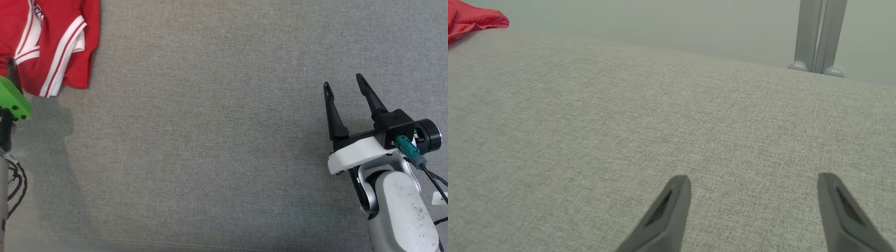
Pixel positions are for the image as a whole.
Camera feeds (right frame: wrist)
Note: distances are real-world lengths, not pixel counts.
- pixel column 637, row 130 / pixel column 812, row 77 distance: 7 in.
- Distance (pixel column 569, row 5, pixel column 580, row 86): 22 in.
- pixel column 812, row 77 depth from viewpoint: 11 in.
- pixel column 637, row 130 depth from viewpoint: 9 in.
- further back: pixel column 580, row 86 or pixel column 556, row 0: Pixel column 556, row 0.
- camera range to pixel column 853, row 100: 9 in.
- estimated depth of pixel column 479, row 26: 19 in.
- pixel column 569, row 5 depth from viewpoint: 31 in.
